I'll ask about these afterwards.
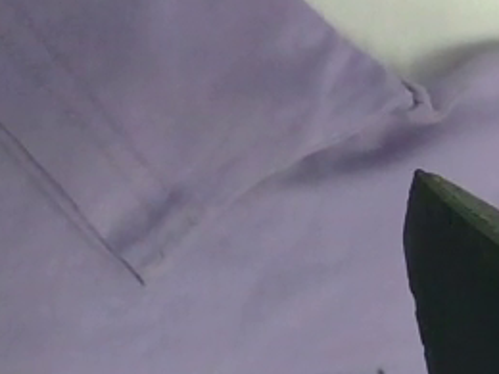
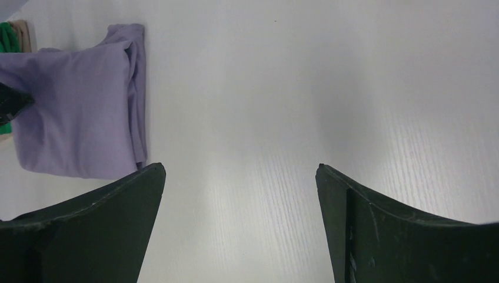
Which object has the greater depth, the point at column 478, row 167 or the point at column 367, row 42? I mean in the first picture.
the point at column 478, row 167
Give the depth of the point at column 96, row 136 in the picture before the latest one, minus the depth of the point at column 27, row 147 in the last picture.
-0.261 metres
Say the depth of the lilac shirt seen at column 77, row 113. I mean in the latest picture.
0.422 metres
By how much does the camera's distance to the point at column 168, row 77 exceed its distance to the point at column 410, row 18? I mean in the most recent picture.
0.129 metres
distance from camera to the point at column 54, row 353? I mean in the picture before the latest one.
0.212 metres
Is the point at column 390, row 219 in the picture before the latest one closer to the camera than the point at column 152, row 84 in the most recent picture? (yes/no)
yes
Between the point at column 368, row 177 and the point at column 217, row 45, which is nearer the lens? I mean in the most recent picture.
the point at column 368, row 177
